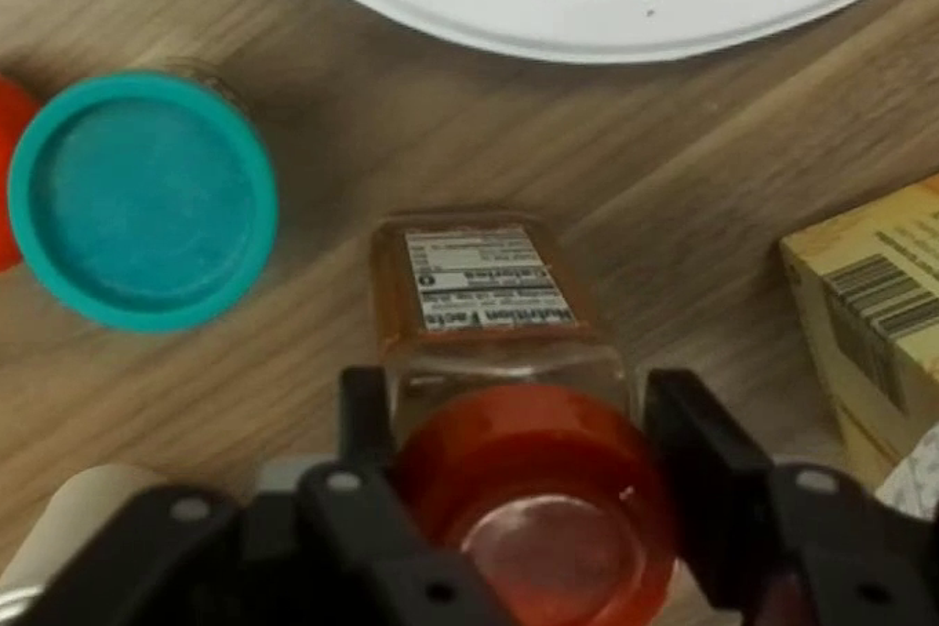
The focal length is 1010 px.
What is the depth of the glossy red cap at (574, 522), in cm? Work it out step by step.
True size ≈ 4.2 cm
Opposite edges: (449, 402), (661, 606)
Size in pixels = sqrt((661 - 449)^2 + (606 - 402)^2) = 294 px
Depth = focal length * true size / size in pixels = 1010 * 4.2 / 294 = 14.4 cm
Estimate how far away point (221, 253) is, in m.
0.197
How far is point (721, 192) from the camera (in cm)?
24.5
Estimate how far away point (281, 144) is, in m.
0.241
